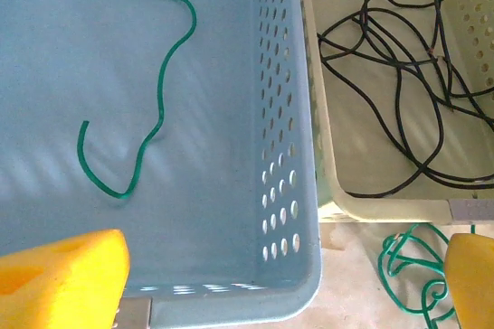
Quick one: lateral offset from the jaws to the blue basket at pixel x=298, y=262? Use cm. Answer in JSON. Count right as positive.
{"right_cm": 0.5}
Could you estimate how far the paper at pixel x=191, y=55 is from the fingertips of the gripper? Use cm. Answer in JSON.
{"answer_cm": null}
